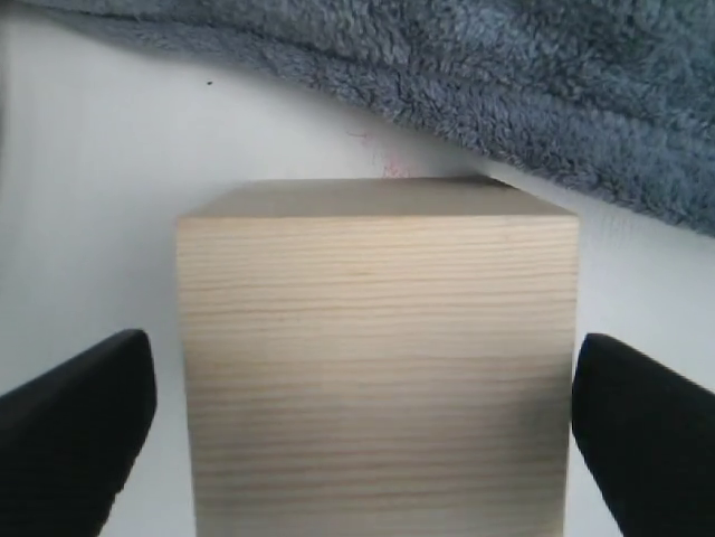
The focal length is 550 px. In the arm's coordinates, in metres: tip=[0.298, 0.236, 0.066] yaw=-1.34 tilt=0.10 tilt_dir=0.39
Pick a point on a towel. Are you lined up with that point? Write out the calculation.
Towel: at (504, 79)
Where the gripper would land: (364, 402)
Error right in the picture ≈ 0.033 m
Error up in the picture ≈ 0.069 m
Picture right, in the arm's axes = (cos(yaw), sin(yaw)) = (cos(-1.34), sin(-1.34)) = (0.229, -0.973)
Picture up, in the arm's axes = (-sin(yaw), cos(yaw)) = (0.973, 0.229)
Move = error right × picture right + error up × picture up = 0.033 × (0.229, -0.973) + 0.069 × (0.973, 0.229) = (0.075, -0.016) m
Goal = tip + move = (0.298, 0.236) + (0.075, -0.016) = (0.373, 0.220) m
Distance to move = √(0.075² + (-0.016)²) = 0.077 m
Lined up (within 0.02 m)? 0.077 ≥ 0.02, so no
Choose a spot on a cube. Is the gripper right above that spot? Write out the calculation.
Cube: at (378, 359)
Where the gripper would land: (364, 402)
Error right in the picture ≈ 0.002 m
Error up in the picture ≈ 0.014 m
Picture right, in the arm's axes = (cos(yaw), sin(yaw)) = (cos(-1.34), sin(-1.34)) = (0.229, -0.973)
Picture up, in the arm's axes = (-sin(yaw), cos(yaw)) = (0.973, 0.229)
Move = error right × picture right + error up × picture up = 0.002 × (0.229, -0.973) + 0.014 × (0.973, 0.229) = (0.014, 0.001) m
Goal = tip + move = (0.298, 0.236) + (0.014, 0.001) = (0.312, 0.237) m
Distance to move = √(0.014² + 0.001²) = 0.014 m
Lined up (within 0.02 m)? 0.014 < 0.02, so yes
